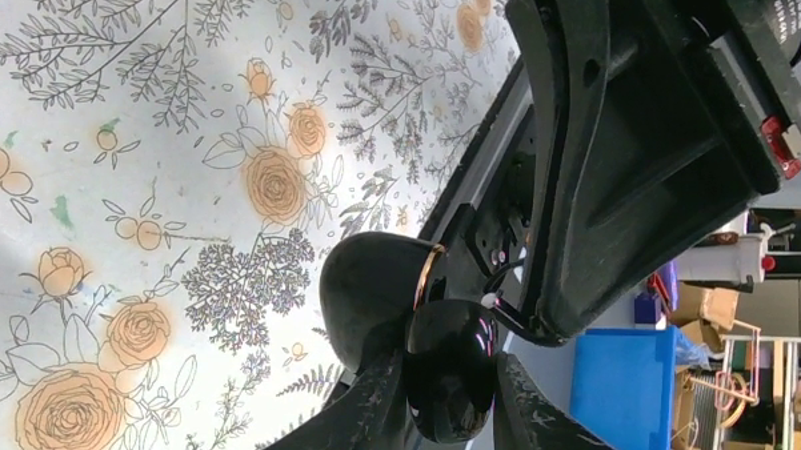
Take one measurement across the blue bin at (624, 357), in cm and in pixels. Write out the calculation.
Physical size: about 11.1 cm
Opposite edges: (571, 394), (671, 399)
Apparent size = sqrt((671 - 571)^2 + (399 - 394)^2) = 100 px
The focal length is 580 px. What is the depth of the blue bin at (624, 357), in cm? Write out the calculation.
Depth = focal length * physical size / apparent size = 580 * 11.1 / 100 = 64.4 cm
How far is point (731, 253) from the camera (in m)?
1.009
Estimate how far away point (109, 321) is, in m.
0.236
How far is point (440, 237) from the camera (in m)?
0.442
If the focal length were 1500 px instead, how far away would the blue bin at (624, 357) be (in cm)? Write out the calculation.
Depth = focal length * physical size / apparent size = 1500 * 11.1 / 100 = 166.5 cm
